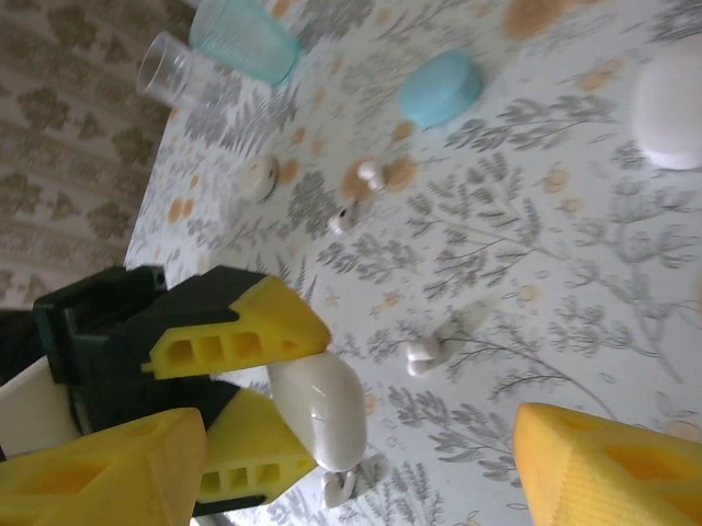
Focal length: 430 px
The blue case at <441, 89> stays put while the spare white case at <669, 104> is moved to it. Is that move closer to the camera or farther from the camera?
farther
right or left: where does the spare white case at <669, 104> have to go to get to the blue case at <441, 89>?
left
